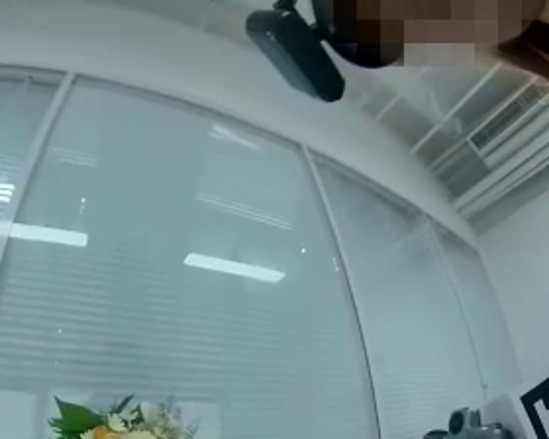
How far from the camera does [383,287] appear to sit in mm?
1263

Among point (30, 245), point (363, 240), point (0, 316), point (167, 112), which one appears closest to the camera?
point (0, 316)

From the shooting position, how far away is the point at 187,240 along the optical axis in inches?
31.93

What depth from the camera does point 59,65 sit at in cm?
101.8

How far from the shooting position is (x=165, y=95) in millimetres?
1231

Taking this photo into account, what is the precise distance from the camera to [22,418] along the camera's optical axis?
31.3 centimetres

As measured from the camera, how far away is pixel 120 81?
113.0cm

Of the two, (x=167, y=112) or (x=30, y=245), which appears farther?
(x=167, y=112)

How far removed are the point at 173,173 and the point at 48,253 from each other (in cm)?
49.6

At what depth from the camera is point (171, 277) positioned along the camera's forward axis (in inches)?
27.69

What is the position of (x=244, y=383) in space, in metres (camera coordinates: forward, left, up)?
(0.634, 0.054, -0.380)

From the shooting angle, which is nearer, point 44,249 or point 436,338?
point 44,249

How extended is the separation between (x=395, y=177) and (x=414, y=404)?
61.69 inches

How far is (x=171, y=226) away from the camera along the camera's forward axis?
31.88 inches

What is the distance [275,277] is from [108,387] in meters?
0.585

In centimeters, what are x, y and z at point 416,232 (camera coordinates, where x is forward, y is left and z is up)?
(189.4, -86.3, -4.2)

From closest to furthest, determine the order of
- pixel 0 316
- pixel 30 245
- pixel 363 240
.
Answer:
pixel 0 316
pixel 30 245
pixel 363 240

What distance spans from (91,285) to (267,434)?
55.1 cm

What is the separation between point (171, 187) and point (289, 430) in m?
0.774

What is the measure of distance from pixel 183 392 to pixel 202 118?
1105mm

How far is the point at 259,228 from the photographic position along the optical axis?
3.337 ft

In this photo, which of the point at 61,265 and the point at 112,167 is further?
the point at 112,167

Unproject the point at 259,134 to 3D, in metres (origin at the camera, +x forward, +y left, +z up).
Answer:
(1.462, 0.058, 0.395)
